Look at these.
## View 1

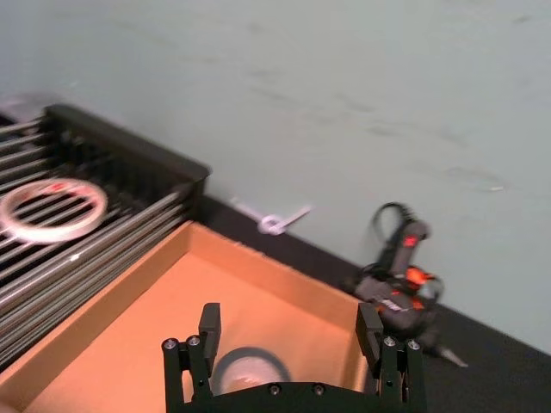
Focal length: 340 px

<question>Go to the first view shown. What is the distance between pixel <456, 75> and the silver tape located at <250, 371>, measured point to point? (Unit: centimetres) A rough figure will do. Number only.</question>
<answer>30</answer>
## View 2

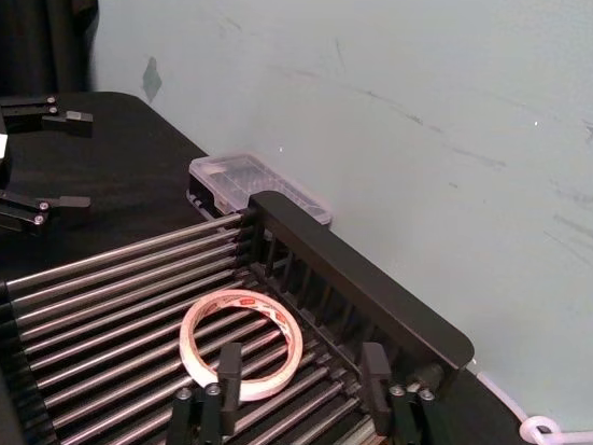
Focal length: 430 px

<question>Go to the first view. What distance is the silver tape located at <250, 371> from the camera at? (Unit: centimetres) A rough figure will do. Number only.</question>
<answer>26</answer>
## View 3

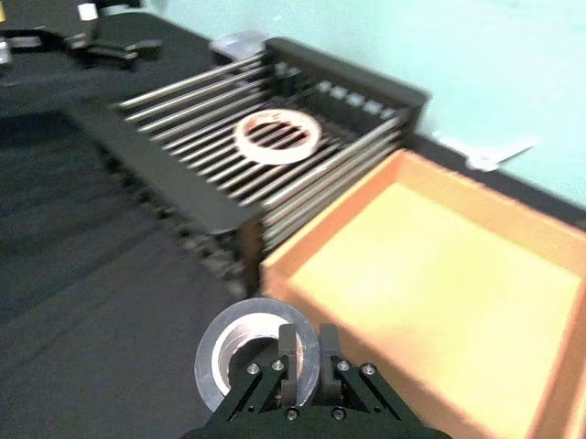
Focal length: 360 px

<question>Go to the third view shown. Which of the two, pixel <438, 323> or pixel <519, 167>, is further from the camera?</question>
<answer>pixel <519, 167></answer>
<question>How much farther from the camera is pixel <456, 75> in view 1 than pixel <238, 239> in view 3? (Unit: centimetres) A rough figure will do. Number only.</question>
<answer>6</answer>
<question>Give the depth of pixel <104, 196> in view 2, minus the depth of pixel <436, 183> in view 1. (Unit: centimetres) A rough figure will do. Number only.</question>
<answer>16</answer>
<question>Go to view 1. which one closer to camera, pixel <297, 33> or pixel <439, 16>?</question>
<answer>pixel <439, 16></answer>
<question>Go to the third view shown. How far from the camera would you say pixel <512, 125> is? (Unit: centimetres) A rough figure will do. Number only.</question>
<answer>38</answer>
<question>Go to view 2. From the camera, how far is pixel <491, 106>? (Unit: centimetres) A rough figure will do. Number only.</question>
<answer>30</answer>
